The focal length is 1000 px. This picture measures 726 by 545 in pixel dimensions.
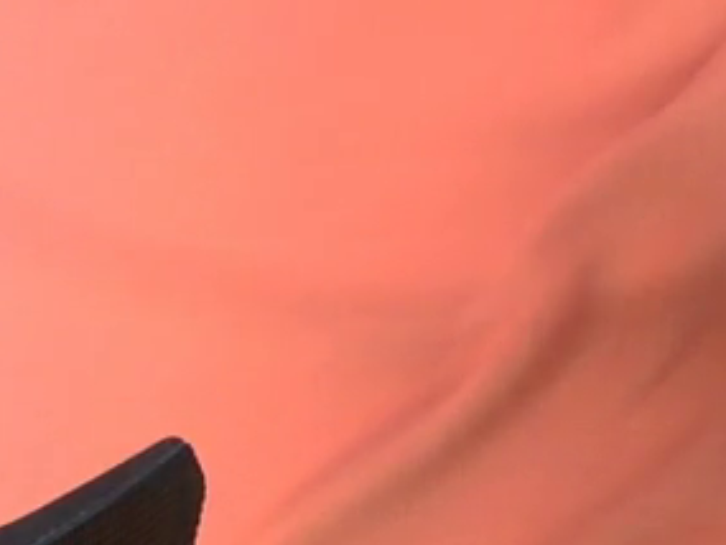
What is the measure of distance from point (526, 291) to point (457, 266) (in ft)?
0.060

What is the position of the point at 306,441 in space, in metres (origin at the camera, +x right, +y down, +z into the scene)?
(-0.014, 0.044, 0.264)

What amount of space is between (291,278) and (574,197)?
77 mm

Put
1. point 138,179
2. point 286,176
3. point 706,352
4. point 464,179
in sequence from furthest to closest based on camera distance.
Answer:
1. point 138,179
2. point 286,176
3. point 464,179
4. point 706,352

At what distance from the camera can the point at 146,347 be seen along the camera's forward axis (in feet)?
0.931

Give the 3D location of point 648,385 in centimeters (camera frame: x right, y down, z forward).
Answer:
(6.5, 2.6, 22.2)

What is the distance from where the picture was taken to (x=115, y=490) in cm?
12.7

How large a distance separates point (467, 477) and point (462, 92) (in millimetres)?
93

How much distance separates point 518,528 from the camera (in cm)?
23.9

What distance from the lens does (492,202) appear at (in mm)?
235

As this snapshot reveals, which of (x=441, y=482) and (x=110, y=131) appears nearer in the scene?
(x=441, y=482)

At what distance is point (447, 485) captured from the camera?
0.247 m

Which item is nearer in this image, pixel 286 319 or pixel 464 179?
pixel 464 179

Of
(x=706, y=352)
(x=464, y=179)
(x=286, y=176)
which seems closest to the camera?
(x=706, y=352)

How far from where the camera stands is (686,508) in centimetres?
22.1

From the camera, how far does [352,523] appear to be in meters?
0.260

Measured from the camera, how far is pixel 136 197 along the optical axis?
0.280 meters

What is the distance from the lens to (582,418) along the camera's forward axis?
0.230m

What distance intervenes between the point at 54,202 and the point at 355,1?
0.106m

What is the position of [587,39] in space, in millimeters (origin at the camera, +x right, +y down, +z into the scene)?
(50, -52, 221)

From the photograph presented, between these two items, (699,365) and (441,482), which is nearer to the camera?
(699,365)

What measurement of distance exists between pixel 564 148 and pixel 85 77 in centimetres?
13.5

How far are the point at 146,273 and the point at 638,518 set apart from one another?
0.145 meters
